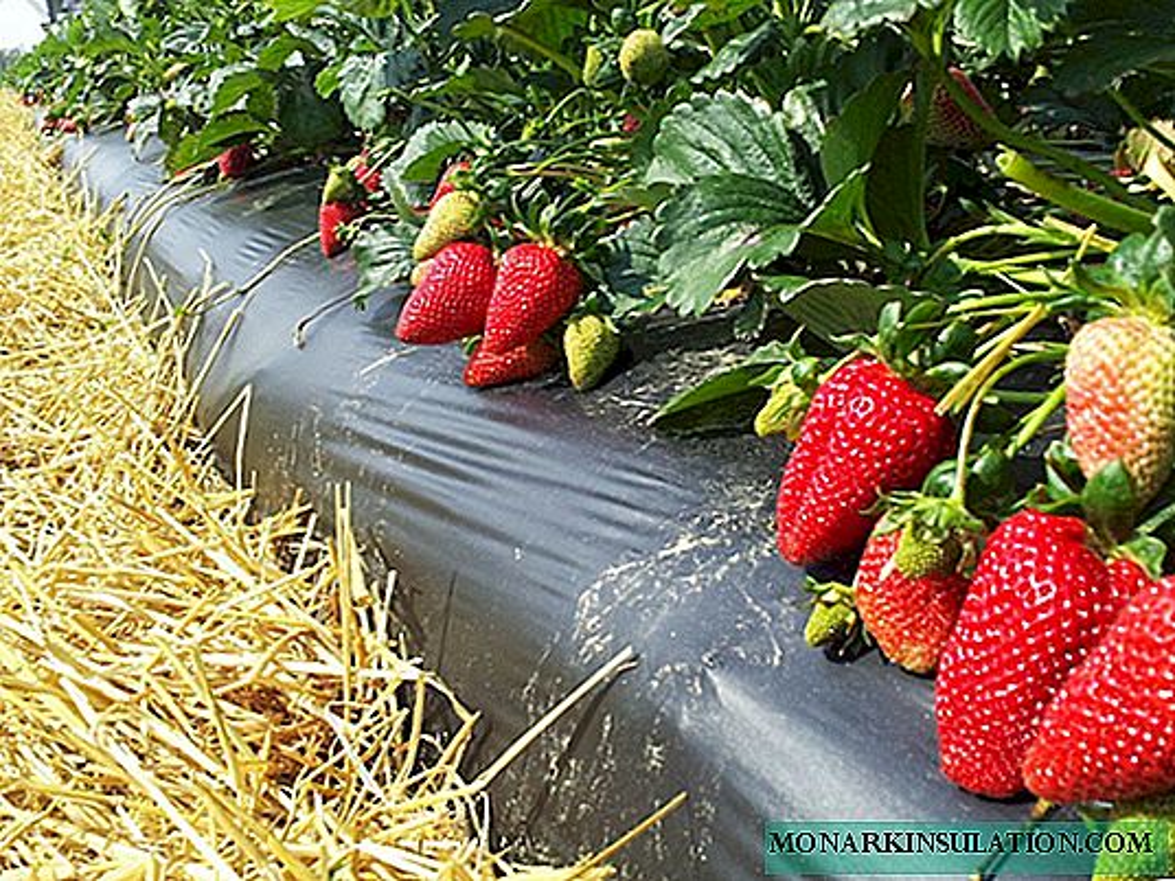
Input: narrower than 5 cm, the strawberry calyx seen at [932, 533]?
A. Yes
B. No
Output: A
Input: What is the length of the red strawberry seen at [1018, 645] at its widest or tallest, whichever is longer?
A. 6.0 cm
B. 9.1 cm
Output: A
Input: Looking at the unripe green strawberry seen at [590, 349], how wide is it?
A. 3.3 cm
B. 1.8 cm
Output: B
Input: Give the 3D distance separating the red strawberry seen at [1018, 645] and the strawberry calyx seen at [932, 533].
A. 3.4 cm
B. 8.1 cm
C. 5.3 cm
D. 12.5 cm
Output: A
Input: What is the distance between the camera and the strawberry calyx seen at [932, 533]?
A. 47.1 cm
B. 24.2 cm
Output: A
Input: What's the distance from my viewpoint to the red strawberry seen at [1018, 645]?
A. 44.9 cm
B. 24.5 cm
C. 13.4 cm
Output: A
